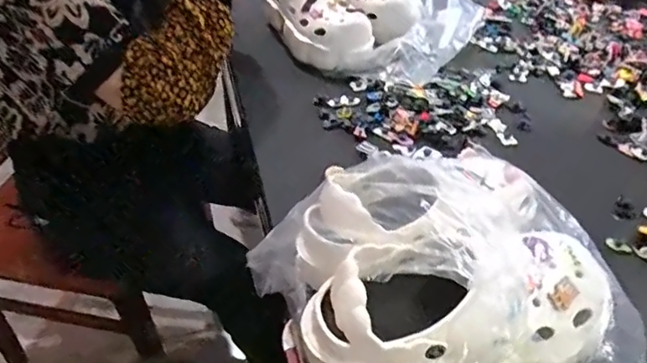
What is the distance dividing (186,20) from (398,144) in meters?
0.31

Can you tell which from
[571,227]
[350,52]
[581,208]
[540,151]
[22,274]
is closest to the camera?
[571,227]

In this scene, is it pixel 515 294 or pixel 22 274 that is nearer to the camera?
pixel 515 294

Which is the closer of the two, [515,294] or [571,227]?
[515,294]

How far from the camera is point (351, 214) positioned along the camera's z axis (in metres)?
0.47

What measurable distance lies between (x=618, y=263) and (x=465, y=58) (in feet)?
1.50

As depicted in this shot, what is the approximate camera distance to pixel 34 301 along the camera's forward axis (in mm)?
1090

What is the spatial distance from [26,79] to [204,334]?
77.8 centimetres

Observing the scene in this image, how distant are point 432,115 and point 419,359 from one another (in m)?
0.43

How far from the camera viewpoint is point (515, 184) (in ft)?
1.77

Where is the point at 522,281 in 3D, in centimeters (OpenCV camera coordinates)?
(16.1, 8.1, 42.6)

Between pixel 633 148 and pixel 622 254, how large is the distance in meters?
0.21

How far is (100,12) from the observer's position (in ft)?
2.08

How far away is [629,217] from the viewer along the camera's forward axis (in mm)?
614

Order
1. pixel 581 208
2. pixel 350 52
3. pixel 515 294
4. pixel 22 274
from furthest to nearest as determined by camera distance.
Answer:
pixel 22 274
pixel 350 52
pixel 581 208
pixel 515 294

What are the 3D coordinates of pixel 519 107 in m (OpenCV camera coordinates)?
(0.294, -0.111, 0.797)

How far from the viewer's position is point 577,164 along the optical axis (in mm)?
697

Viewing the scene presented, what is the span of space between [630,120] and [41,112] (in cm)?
83.0

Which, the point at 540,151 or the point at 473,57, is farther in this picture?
the point at 473,57

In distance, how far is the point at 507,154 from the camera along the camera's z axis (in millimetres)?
712

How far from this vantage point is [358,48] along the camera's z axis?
82.2 centimetres

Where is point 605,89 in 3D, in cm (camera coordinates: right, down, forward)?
(44.1, -14.4, 83.1)

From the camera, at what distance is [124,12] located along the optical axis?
3.040ft
